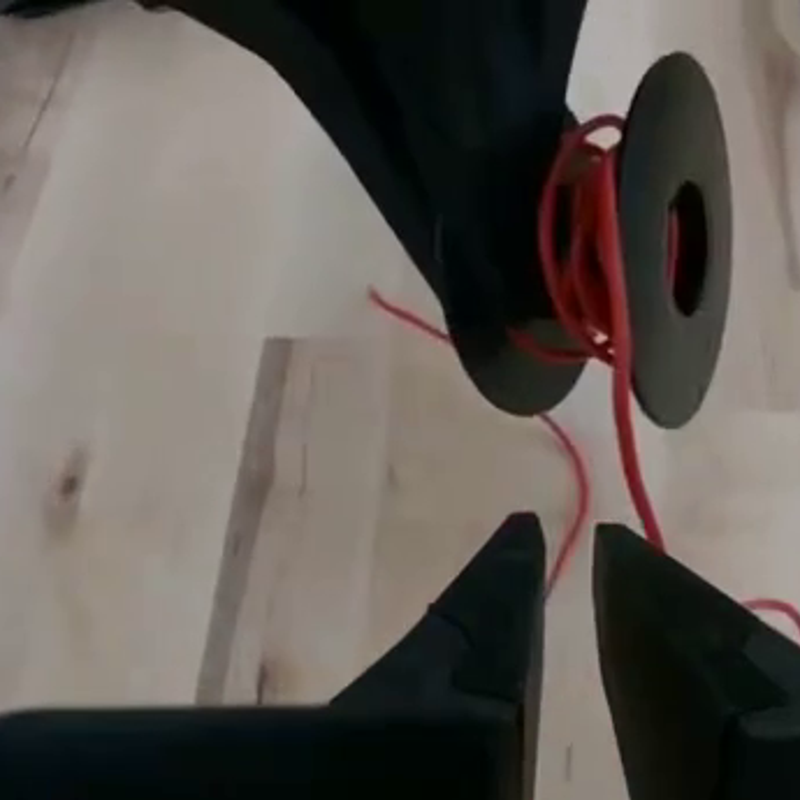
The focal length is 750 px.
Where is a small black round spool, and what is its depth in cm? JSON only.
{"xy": [673, 149], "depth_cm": 12.9}
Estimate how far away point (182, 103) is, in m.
0.28
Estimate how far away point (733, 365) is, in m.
0.25
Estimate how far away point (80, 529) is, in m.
0.22
